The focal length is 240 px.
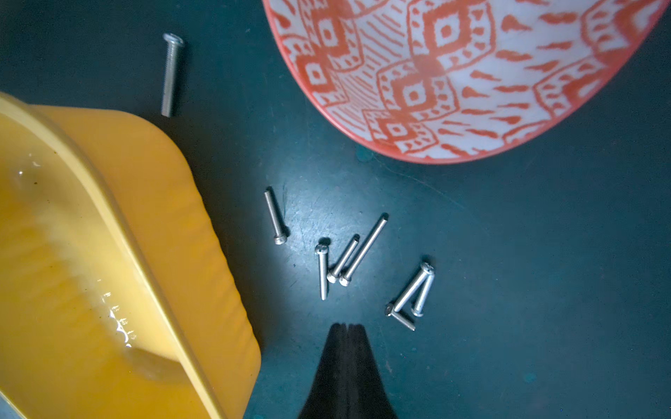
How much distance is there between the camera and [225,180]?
163 millimetres

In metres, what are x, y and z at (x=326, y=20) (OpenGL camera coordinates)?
(-0.003, 0.070, -0.092)

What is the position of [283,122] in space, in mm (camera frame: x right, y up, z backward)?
(-31, 50, -144)

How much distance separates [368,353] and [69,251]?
266mm

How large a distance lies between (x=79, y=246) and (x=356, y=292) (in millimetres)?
231

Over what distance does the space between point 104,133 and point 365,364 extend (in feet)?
0.47

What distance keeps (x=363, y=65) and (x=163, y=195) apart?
12.0cm

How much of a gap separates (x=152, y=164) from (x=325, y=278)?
124 millimetres

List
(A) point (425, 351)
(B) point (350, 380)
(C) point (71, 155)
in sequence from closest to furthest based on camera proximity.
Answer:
(B) point (350, 380) → (C) point (71, 155) → (A) point (425, 351)

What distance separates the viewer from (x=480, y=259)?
0.15 meters

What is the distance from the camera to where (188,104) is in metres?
0.15

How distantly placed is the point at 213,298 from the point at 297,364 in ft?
0.35

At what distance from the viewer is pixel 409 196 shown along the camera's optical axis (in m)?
0.15

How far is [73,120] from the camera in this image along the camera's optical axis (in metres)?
0.10

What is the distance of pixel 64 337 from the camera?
19.7cm

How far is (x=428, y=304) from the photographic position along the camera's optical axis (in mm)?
172

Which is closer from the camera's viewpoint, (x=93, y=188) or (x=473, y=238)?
(x=93, y=188)

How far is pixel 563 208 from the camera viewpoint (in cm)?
13.6

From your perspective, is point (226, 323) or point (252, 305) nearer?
point (226, 323)

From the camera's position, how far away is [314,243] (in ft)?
0.56

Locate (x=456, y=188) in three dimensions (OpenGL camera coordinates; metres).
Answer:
(0.073, 0.012, -0.141)

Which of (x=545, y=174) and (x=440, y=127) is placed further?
(x=545, y=174)

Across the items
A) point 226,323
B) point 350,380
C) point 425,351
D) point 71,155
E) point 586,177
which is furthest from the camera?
point 425,351
